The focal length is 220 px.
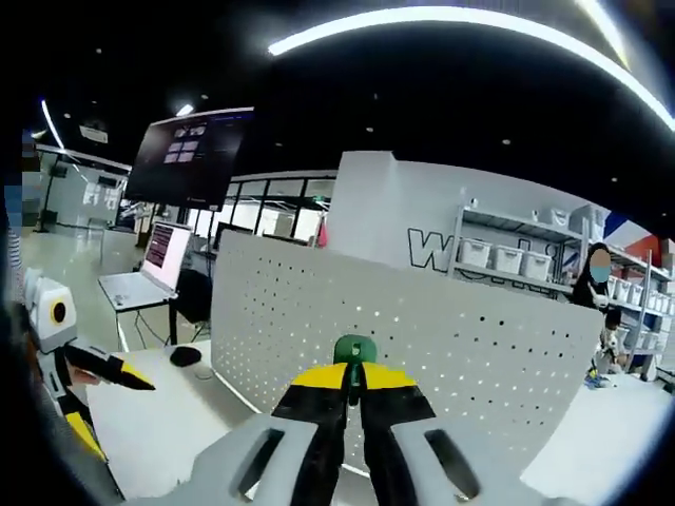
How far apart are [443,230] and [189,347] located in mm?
2642

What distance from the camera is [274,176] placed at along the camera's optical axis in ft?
14.730

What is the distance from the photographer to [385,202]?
2.742 meters

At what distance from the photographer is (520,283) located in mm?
2044

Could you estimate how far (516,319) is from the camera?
20.0cm

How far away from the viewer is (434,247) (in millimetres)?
2552

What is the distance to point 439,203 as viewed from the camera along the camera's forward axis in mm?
2559

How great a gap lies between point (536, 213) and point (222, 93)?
3.844 metres

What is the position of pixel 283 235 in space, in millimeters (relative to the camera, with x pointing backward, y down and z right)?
(-4243, -446, -1287)

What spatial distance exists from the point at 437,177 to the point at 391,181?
0.606 metres

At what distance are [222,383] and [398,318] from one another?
0.469 meters

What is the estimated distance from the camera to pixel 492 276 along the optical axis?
2.035 m

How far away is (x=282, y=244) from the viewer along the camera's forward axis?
14.27 inches

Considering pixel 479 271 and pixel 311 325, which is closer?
pixel 311 325

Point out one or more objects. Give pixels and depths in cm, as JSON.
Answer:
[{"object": "laptop", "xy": [158, 258], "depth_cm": 64.0}, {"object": "large dark screen", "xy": [190, 158], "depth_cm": 54.9}, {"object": "green hook", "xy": [353, 349], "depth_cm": 12.2}, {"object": "mouse", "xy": [186, 355], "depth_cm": 45.1}, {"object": "plate", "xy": [443, 348], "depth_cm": 23.7}]

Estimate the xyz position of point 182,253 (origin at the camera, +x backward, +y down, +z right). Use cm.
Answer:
(-61.2, -1.7, -56.8)

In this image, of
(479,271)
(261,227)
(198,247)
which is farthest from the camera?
(261,227)

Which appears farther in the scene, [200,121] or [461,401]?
[200,121]
